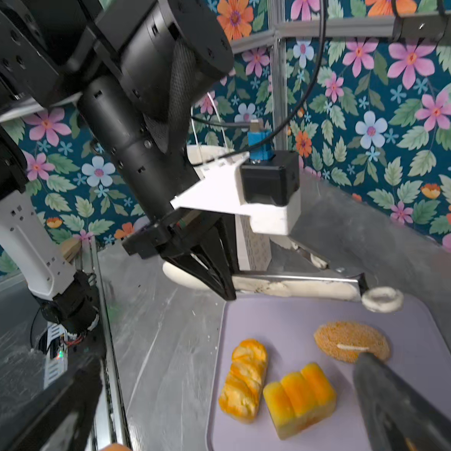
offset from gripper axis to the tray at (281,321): 11 centimeters to the right, 31 centimeters down.
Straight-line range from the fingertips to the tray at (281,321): 45 centimeters.
